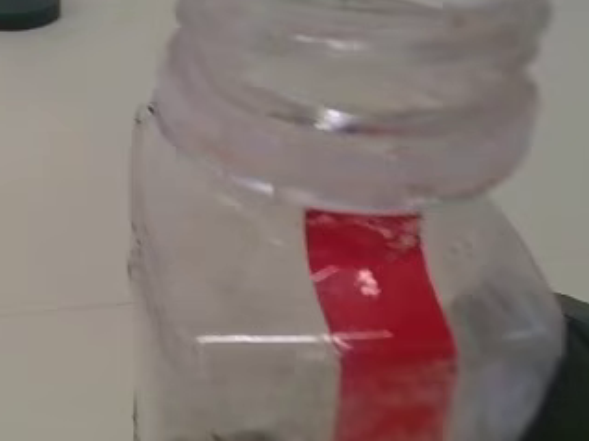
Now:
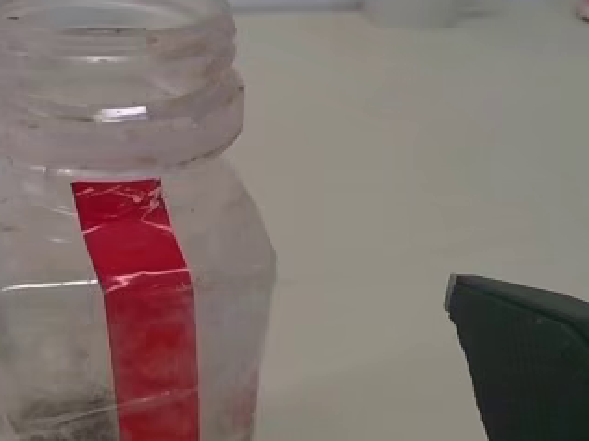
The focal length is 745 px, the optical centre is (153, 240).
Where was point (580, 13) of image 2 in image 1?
out of view
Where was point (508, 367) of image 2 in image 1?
on the gripper
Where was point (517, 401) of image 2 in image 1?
on the gripper
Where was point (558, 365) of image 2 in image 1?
on the gripper
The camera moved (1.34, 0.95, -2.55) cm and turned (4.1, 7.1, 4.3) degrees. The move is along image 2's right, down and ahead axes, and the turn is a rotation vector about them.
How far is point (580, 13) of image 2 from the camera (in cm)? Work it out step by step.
In image 1: out of view, so can't triangulate
Estimated depth ~ 74.7 cm
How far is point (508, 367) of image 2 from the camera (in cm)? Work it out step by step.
In image 1: it moves with the camera, so can't triangulate
Estimated depth ~ 8.6 cm
